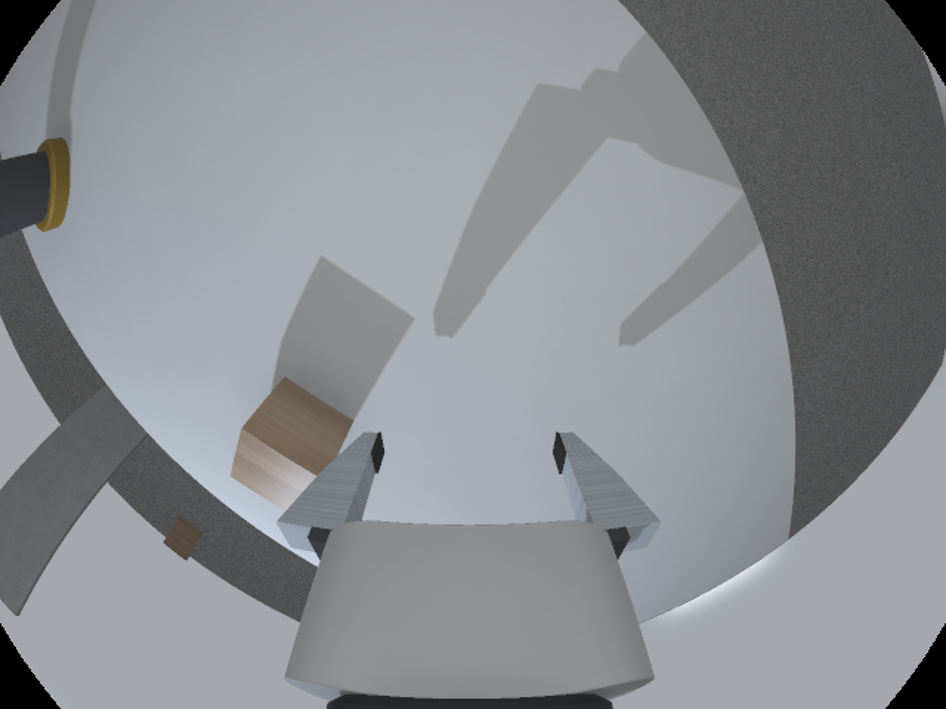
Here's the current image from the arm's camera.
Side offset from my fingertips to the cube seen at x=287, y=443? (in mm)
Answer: 96 millimeters left
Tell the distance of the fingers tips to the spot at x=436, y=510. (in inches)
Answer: 4 inches
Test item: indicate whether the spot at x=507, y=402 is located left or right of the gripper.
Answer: right
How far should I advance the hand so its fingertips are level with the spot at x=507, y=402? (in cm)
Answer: 3 centimeters
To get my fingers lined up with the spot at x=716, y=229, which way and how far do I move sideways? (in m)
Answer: 0.13 meters right
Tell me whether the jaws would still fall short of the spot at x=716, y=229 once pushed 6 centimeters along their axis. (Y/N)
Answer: N
